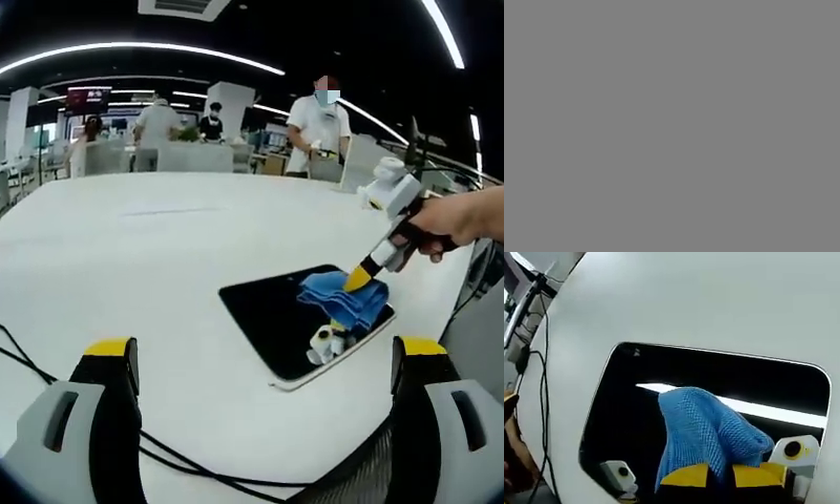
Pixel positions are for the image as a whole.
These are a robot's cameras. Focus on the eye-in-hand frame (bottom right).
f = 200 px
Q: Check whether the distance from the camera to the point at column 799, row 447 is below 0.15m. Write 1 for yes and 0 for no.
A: 1
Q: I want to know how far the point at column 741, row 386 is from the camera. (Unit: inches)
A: 5.5in
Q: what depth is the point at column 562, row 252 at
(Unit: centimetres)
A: 325.2cm
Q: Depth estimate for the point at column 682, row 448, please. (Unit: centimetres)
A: 11.8cm
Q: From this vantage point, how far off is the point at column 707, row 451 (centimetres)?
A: 10.4cm
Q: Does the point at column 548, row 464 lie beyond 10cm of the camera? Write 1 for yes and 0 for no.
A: 1
